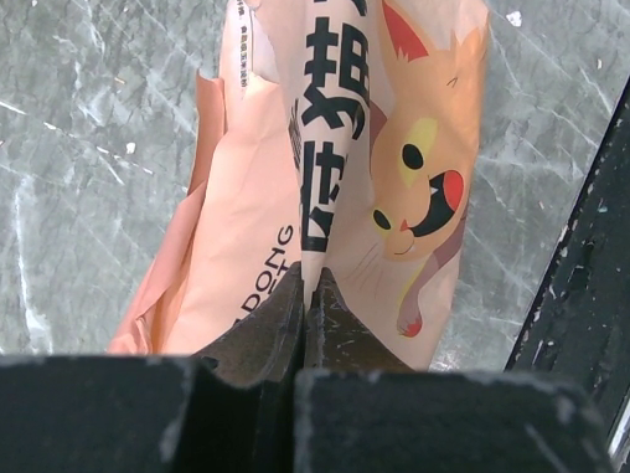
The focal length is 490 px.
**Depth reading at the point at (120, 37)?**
0.307 m

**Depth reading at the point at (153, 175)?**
0.299 m

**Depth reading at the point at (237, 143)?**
0.178 m

